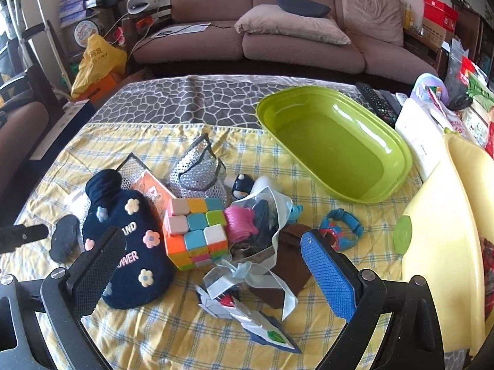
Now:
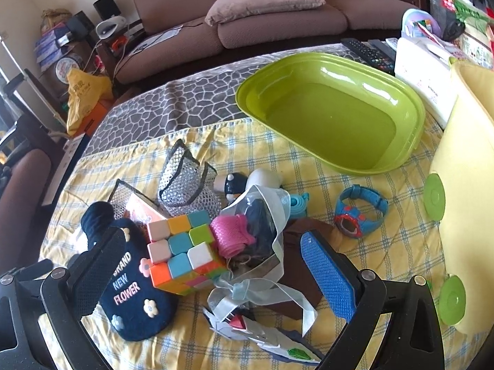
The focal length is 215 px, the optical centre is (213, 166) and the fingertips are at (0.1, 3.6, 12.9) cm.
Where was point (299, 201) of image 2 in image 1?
[295, 210]
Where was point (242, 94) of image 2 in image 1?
[261, 108]
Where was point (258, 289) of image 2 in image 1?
[254, 272]
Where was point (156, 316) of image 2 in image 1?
[150, 286]
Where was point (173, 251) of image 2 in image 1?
[190, 226]
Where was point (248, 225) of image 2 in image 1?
[254, 218]
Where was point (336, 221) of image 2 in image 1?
[320, 233]
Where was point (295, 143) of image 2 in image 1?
[300, 161]
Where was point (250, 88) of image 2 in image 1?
[268, 105]
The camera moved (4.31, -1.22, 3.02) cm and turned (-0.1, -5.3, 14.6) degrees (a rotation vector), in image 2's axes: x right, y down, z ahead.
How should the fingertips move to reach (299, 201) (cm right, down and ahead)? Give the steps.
In image 1: (295, 210)
Lens distortion: small
With the camera's turn undone = (295, 210) rotated by (0.1, 5.3, -14.6) degrees = (327, 186)
Parallax in x = 327 − 299 = 28 px
Pixels from centre = 327 − 213 = 114 px
Depth = (focal length × move right − pixels from centre × move ahead) / parallax = (215 × 4.31 − 114 × 3.02) / 28 = (926.65 − 344.28) / 28 = 582.37 / 28 = 20.8 cm
Right of the camera ≈ 9.0 cm
Down from the camera ≈ 3.6 cm
Offset = (right, down, depth) − fingertips = (9.0, 3.6, 20.8) − (0.1, 3.6, 12.9) = (8.9, 0.0, 7.9) cm
Is that point where the fingertips would close? no
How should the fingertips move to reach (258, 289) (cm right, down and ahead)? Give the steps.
In image 1: (254, 272)
Lens distortion: large, but it mostly cancels out here
With the camera's turn undone = (254, 272) rotated by (0.1, 5.3, -14.6) degrees = (301, 258)
Parallax in x = 301 − 258 = 43 px
Pixels from centre = 301 − 213 = 88 px
Depth = (focal length × move right − pixels from centre × move ahead) / parallax = (215 × 4.31 − 88 × 3.02) / 43 = (926.65 − 265.76) / 43 = 660.89 / 43 = 15.4 cm
Right of the camera ≈ 3.8 cm
Down from the camera ≈ 10.2 cm
Offset = (right, down, depth) − fingertips = (3.8, 10.2, 15.4) − (0.1, 3.6, 12.9) = (3.7, 6.6, 2.5) cm
Is that point where the fingertips would close? no
